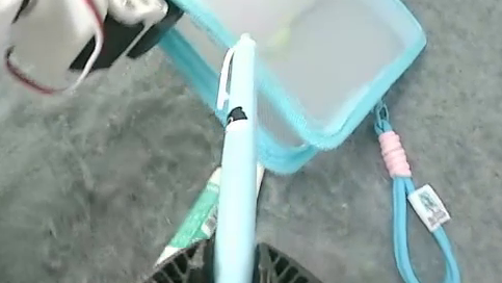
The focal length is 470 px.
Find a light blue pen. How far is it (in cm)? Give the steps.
Location: (237, 204)
Opposite edges: (221, 184), (255, 185)
Size in pixels = √((255 - 221)² + (185 - 184)²) = 34 px
Physical size ≈ 1.1 cm
Distance = focal length × physical size / size in pixels = 470 × 1.1 / 34 = 15.2 cm
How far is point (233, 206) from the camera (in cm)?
14.1
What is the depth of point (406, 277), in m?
0.309
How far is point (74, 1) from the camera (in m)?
0.192
